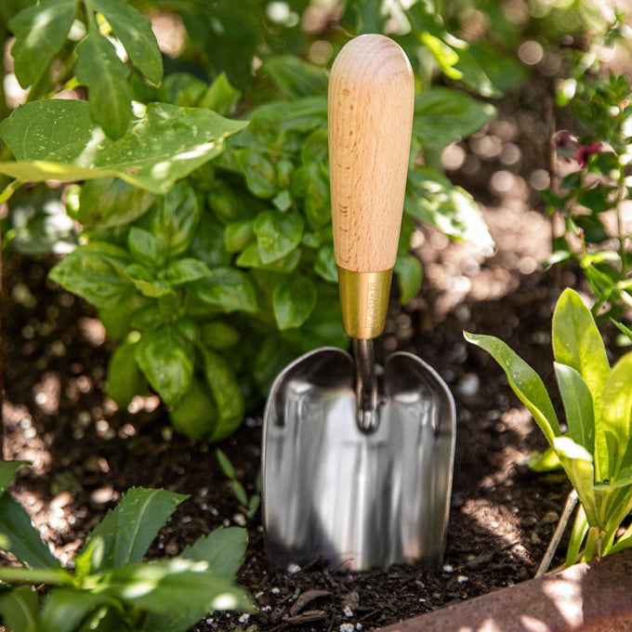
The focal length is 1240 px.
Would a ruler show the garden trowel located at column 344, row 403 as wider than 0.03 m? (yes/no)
Yes
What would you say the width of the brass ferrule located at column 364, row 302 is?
Approx. 2.0 cm
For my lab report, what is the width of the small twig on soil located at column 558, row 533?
Approx. 0.3 cm
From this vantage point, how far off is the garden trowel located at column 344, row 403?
Approx. 58.5 cm
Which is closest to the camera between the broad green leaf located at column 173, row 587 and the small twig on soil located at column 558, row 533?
The broad green leaf
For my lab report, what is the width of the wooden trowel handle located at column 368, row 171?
Approx. 2.9 cm
